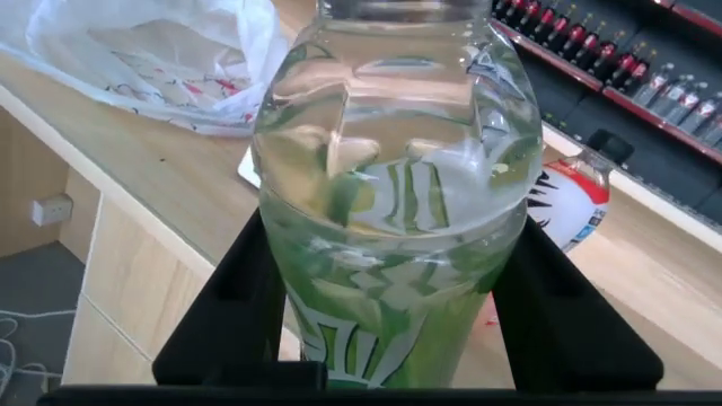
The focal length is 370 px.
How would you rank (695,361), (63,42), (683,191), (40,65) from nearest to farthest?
(40,65), (63,42), (695,361), (683,191)

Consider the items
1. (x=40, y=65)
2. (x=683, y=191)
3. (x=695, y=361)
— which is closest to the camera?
(x=40, y=65)

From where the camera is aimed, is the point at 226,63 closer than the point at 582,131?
Yes

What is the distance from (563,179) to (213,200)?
29.3 cm

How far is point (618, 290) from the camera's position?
628mm

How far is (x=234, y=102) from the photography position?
45.3 centimetres

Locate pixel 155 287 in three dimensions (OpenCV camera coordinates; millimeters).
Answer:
(-175, 73, 313)

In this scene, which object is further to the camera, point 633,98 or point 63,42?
point 633,98

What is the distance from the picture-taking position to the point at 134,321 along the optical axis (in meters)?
0.349

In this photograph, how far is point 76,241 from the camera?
1216 mm

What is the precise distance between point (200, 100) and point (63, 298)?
3.399ft

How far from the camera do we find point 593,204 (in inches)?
10.70

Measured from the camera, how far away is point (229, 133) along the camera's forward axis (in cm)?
43.0

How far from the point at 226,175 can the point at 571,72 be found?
6.302 ft

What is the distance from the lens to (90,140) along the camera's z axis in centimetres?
32.5

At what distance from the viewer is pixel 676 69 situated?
1815mm

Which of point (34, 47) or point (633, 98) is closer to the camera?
point (34, 47)

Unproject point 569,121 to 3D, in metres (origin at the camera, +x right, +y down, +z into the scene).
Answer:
(0.984, -0.378, 1.763)

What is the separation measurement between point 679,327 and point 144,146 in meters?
0.797

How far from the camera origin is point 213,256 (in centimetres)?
28.9

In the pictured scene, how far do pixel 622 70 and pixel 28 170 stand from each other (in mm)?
2400

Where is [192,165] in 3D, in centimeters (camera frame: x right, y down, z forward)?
(-16.6, -3.5, 36.4)

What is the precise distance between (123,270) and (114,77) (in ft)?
0.729
